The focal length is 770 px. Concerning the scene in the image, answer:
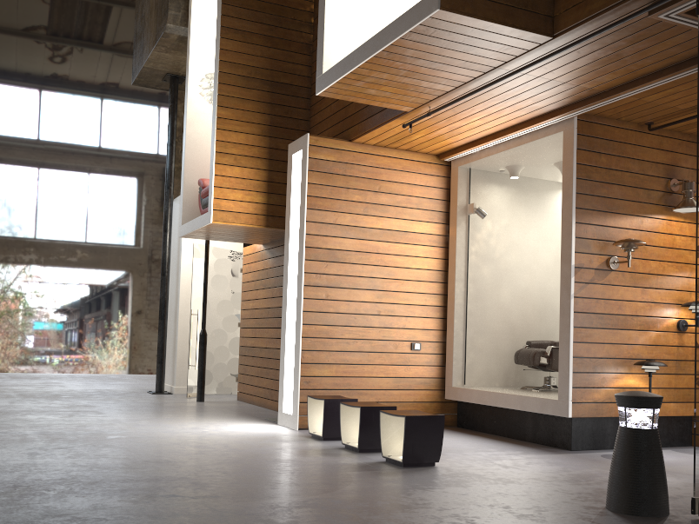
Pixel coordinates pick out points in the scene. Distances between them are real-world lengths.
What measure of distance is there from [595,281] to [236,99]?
15.1 ft

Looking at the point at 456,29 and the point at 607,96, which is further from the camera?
the point at 607,96

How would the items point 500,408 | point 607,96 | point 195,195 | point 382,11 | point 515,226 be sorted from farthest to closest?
point 195,195
point 515,226
point 500,408
point 382,11
point 607,96

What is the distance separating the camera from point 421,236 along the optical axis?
8.61 m

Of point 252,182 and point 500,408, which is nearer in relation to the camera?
point 500,408

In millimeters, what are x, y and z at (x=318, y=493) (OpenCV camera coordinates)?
(-188, 1409, 4627)

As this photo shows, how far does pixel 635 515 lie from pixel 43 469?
376 centimetres

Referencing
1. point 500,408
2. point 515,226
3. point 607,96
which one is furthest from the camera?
point 515,226

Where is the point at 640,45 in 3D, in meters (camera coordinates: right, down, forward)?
(2.03, -1.51, 5.47)

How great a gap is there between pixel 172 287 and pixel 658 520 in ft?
31.8

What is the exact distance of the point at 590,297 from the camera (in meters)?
6.94

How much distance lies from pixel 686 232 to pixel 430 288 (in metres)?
2.67

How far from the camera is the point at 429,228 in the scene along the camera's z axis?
8.67 meters

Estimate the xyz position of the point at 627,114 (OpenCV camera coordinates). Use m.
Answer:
(2.51, -1.33, 7.05)

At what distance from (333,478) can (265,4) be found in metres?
6.20

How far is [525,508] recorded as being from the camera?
4.38m

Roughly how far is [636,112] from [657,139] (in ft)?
1.96

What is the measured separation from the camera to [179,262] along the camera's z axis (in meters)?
12.3

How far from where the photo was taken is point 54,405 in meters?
9.55

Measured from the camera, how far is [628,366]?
707 cm

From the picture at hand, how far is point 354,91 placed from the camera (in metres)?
6.67

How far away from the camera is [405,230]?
28.0 ft

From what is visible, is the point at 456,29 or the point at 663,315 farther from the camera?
the point at 663,315
